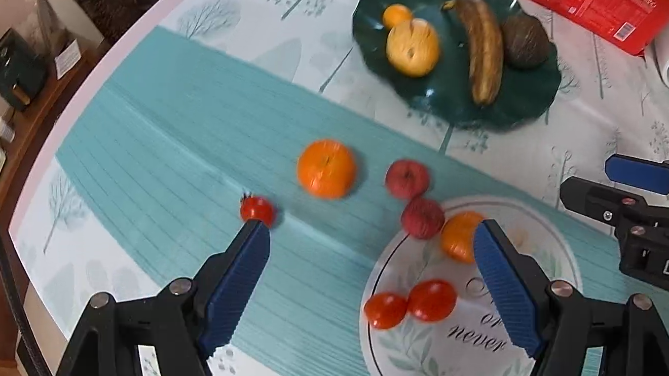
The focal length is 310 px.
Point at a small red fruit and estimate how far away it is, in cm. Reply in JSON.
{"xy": [421, 218], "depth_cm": 22.0}
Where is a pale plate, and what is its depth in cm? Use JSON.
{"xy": [458, 371], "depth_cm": 18.8}
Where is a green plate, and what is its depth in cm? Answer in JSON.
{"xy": [441, 92], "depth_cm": 29.4}
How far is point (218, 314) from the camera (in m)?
0.068
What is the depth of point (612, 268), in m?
0.224
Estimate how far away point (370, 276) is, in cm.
22.2
